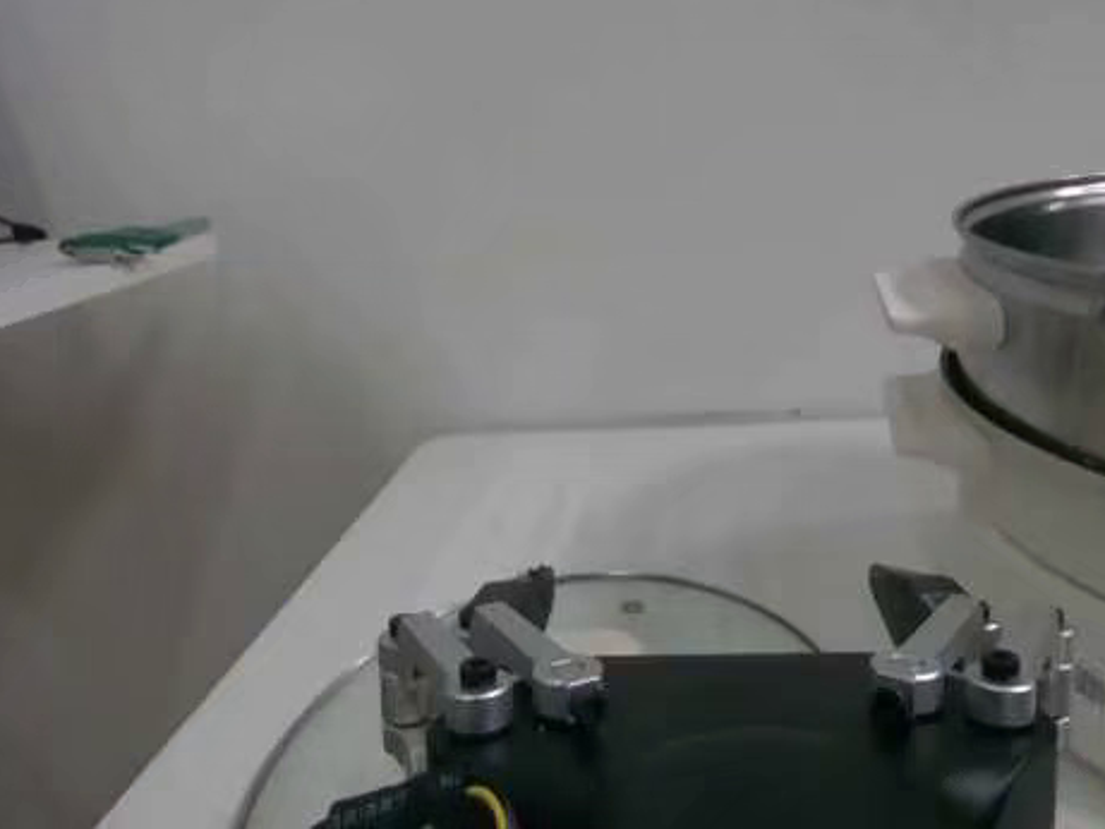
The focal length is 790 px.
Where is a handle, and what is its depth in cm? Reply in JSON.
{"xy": [940, 307], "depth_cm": 32.6}
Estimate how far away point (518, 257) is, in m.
0.67
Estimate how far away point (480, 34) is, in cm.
60.3
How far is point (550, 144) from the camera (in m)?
0.63
